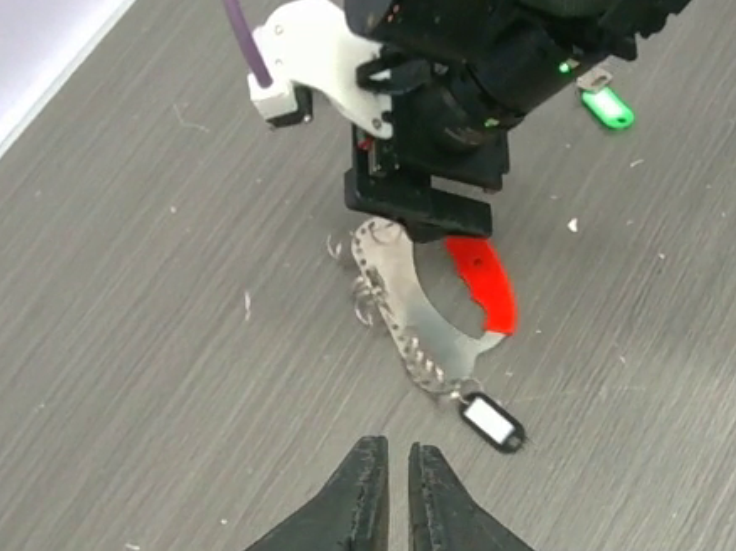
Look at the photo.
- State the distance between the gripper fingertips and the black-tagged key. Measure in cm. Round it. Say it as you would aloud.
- thirty-one centimetres
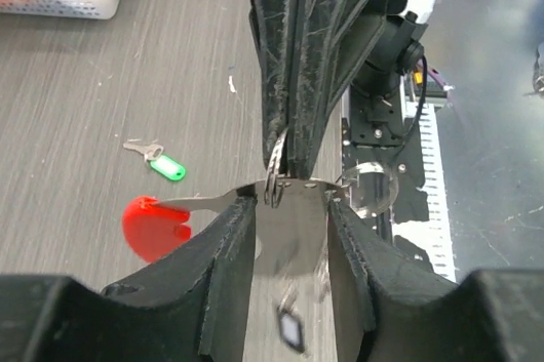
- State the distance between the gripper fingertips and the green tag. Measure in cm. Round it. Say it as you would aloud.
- forty-three centimetres
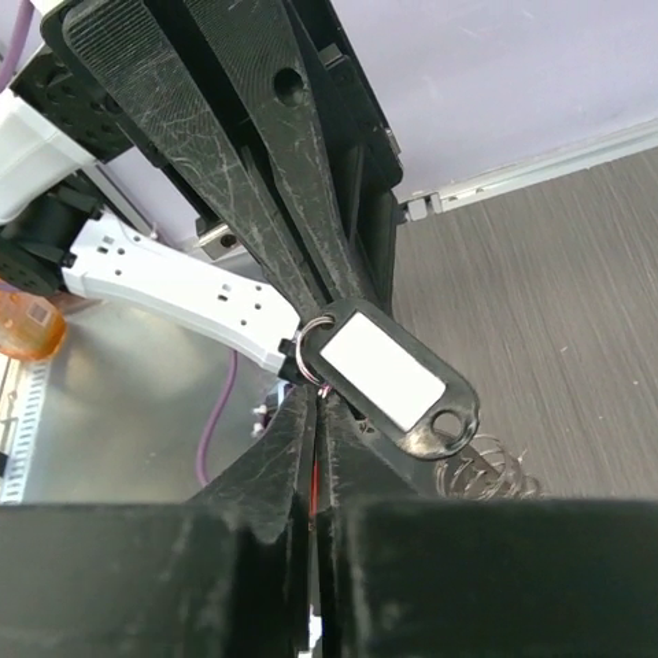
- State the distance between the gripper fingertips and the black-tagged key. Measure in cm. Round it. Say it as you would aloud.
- two centimetres
